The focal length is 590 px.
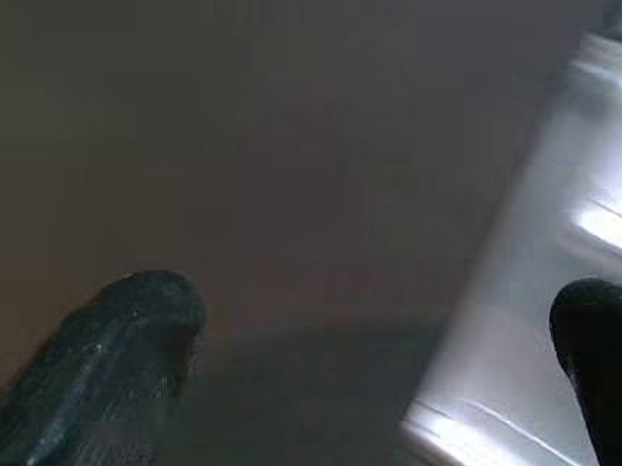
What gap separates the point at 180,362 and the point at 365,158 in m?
0.142

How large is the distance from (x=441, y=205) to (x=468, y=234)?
16mm

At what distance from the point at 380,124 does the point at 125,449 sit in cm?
16.5

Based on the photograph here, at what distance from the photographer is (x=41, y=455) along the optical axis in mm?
57

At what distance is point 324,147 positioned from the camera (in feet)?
0.719

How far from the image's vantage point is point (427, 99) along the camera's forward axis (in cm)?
21.4

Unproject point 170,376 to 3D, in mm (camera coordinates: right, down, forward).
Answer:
(-21, 21, 88)

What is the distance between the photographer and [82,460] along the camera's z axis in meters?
0.062

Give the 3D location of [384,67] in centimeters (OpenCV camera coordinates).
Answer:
(2.6, -5.9, 21.1)

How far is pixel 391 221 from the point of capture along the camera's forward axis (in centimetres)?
22.6

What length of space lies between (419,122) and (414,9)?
0.039m

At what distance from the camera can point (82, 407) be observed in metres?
0.063

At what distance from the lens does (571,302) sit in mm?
96

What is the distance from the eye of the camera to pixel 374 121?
21.6cm

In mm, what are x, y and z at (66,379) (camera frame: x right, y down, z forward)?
(-26, 16, 64)

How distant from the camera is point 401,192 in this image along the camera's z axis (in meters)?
0.223

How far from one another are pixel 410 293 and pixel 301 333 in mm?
46

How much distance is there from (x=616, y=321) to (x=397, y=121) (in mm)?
144
